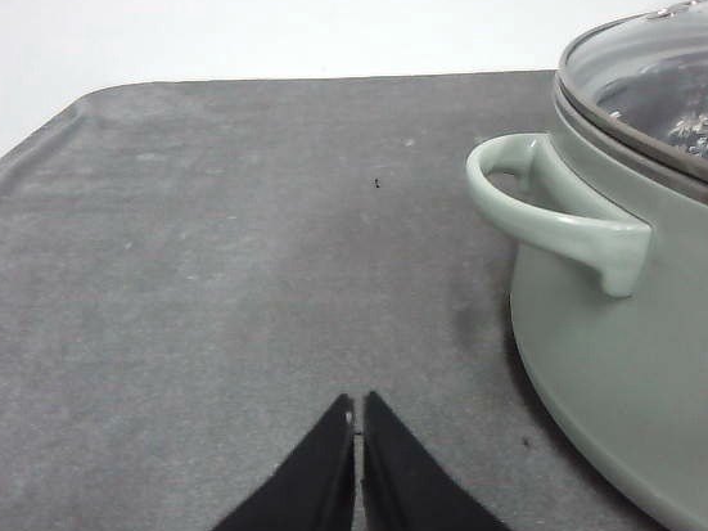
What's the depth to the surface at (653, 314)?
170 millimeters.
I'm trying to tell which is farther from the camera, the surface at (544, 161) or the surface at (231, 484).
The surface at (231, 484).
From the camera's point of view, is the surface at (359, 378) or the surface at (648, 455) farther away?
The surface at (359, 378).
